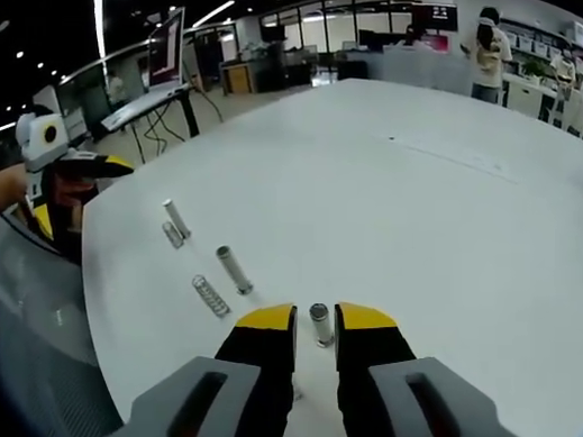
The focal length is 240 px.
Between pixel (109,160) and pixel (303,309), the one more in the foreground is pixel (303,309).
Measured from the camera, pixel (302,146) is 46cm away.
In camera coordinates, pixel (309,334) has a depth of 18cm.
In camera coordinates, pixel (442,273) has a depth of 19cm.
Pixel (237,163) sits 45cm from the camera.
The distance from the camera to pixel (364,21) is 386cm.
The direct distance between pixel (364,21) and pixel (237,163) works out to 581cm.
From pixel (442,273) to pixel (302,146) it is 35cm.
